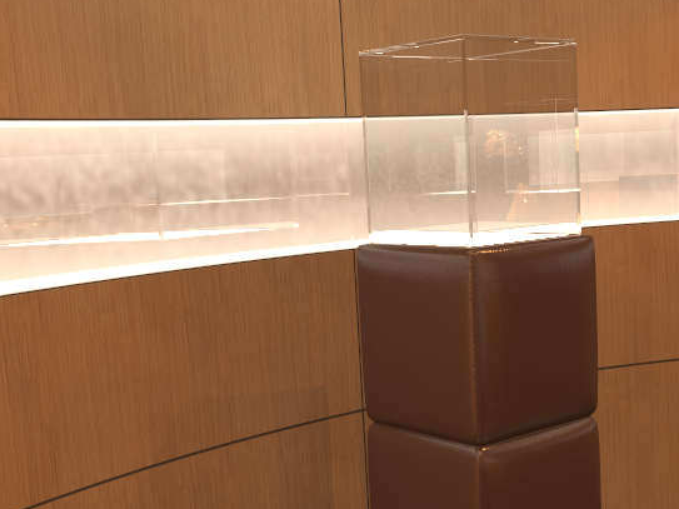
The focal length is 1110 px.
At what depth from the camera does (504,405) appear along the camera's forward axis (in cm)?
269

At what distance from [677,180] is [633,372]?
0.71 m

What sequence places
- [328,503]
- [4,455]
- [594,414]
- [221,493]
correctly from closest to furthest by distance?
[4,455] → [221,493] → [328,503] → [594,414]

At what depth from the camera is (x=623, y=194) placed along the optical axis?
3.93 meters

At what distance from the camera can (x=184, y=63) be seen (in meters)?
3.07

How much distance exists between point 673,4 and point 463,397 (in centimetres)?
196

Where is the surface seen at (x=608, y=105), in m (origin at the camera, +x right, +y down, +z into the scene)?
(0.94, -0.52, 3.88)

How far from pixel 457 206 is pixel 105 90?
3.09ft

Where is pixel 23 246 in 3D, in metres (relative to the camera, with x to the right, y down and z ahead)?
(-0.75, -0.02, 2.69)

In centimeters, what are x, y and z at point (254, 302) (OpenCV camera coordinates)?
(-25, 14, 325)

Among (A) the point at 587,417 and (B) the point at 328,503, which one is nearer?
(A) the point at 587,417

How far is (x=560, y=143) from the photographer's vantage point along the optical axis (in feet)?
9.30

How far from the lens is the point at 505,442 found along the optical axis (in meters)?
2.73

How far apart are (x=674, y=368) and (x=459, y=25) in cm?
149

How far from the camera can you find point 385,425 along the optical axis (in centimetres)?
298

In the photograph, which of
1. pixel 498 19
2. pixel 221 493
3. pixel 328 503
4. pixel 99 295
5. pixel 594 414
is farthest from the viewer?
pixel 594 414

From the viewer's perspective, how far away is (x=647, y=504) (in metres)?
4.04

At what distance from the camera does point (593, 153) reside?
3887 mm

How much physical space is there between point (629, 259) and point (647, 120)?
50 cm

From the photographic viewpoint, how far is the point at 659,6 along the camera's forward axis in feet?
12.8

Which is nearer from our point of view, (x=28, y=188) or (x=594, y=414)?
(x=28, y=188)

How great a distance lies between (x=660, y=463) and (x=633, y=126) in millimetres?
1250

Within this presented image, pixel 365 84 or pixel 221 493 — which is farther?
pixel 221 493
